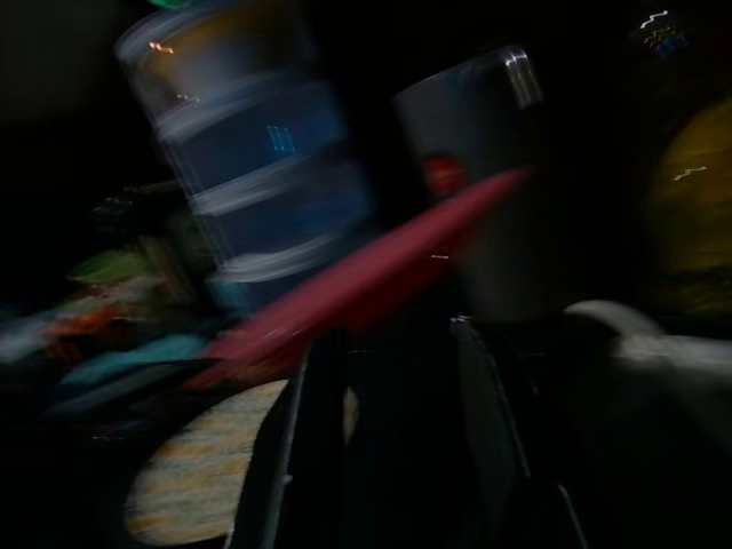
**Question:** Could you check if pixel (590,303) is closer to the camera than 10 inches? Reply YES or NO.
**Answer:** NO.

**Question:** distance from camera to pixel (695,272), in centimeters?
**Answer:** Around 36.7 centimeters.

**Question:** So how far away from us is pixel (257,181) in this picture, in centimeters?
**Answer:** Around 55.2 centimeters.

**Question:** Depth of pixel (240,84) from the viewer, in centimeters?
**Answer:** Around 52.9 centimeters.

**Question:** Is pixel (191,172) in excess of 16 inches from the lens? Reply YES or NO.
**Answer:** YES.

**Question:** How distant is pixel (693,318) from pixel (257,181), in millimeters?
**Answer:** Around 457 millimeters.

